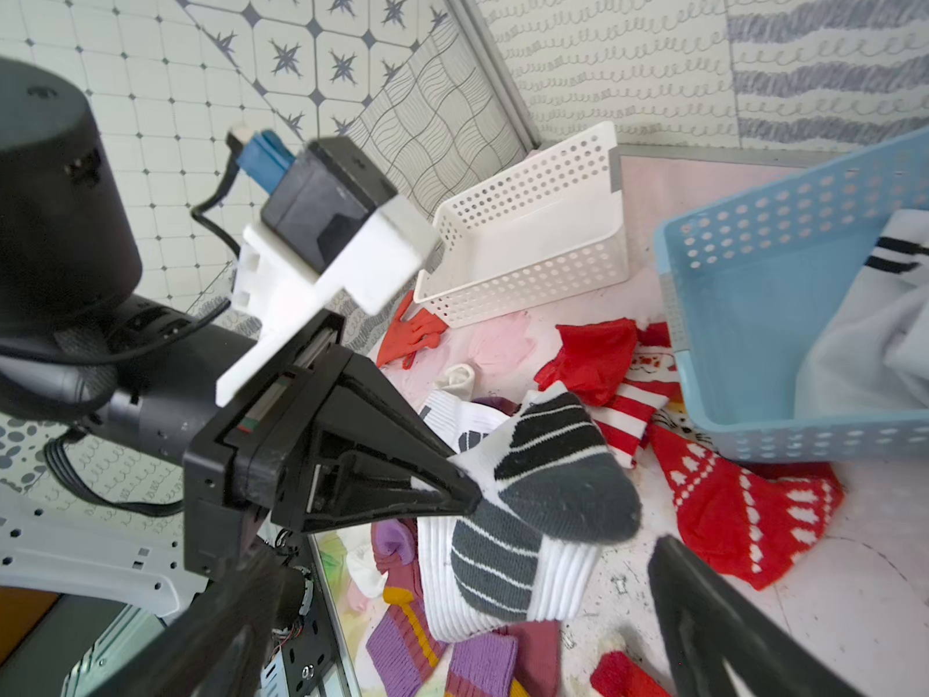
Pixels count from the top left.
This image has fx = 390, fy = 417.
Give the vector from the gripper fingertips to the red snowflake sock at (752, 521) in cm, in the camera frame with x right, y down, z forward. (21.1, 7.0, 18.5)
